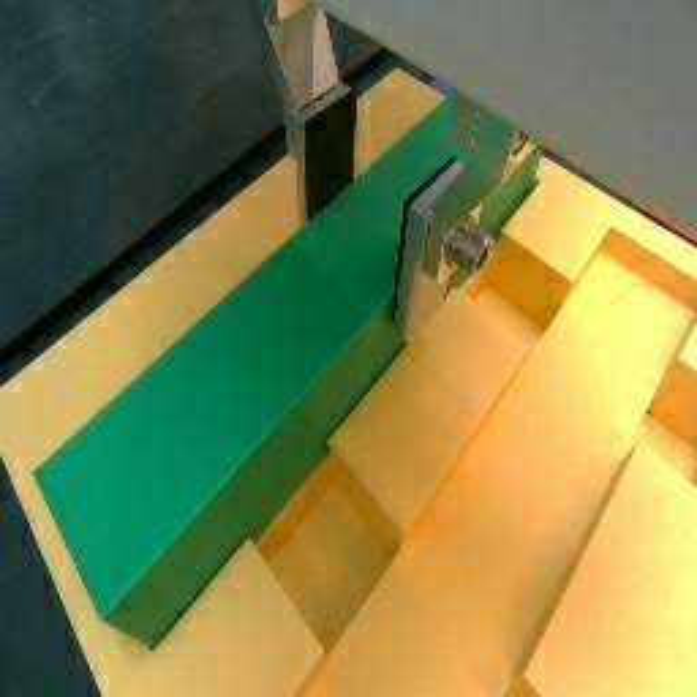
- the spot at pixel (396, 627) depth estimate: 12.3 centimeters
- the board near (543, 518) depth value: 13.6 centimeters
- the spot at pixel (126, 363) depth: 15.7 centimeters
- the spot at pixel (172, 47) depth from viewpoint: 26.1 centimeters
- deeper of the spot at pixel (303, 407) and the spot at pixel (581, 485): the spot at pixel (581, 485)
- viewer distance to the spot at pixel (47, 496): 10.0 centimeters
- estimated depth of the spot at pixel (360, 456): 13.7 centimeters
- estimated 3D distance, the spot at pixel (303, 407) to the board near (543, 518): 8.3 centimeters
